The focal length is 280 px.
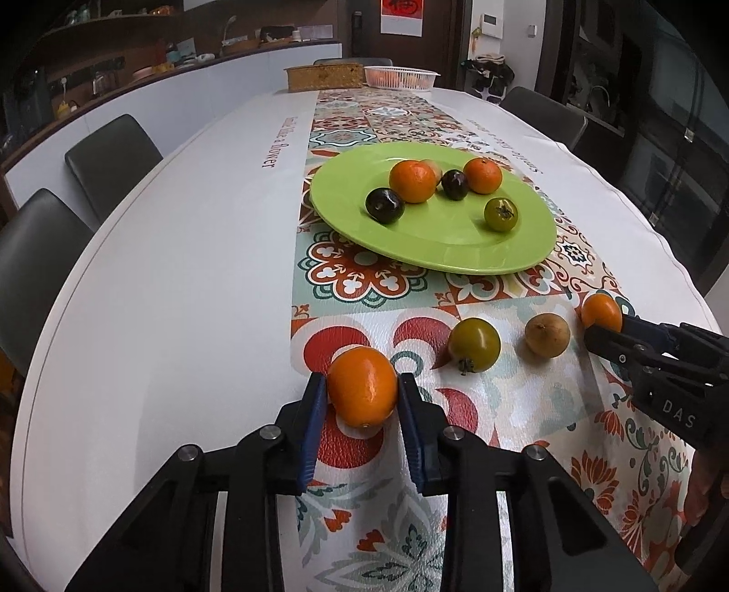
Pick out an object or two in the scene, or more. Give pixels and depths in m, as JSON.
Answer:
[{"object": "wicker box", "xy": [324, 78], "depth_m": 0.692}, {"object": "orange", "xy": [362, 392], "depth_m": 0.107}, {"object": "tan fruit", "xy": [547, 336], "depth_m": 0.129}, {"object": "green plate", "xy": [438, 255], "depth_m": 0.167}, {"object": "white basket", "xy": [401, 76], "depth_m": 0.689}, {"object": "green tomato", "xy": [474, 345], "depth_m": 0.125}]

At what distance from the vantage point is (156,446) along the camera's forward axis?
0.109m

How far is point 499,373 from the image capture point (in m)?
0.139

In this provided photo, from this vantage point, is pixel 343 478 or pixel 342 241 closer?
pixel 343 478

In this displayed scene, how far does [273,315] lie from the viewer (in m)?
0.163

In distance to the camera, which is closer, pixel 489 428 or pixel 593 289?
pixel 489 428

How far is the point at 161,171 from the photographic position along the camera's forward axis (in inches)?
13.31

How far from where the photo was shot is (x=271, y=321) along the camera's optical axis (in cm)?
16.0

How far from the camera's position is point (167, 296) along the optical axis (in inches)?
6.82

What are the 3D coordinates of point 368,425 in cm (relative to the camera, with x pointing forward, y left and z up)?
(11.0, -0.3, -4.8)

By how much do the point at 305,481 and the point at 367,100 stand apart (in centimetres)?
76.6

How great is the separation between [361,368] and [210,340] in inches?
3.92

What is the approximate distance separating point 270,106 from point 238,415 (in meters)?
0.767

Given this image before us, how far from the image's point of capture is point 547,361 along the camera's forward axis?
0.465 feet

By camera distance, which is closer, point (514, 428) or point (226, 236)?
point (514, 428)

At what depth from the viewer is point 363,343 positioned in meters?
0.152

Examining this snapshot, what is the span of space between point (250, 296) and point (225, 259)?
0.163 feet

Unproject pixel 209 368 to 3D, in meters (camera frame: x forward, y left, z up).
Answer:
(0.141, 0.086, -0.033)
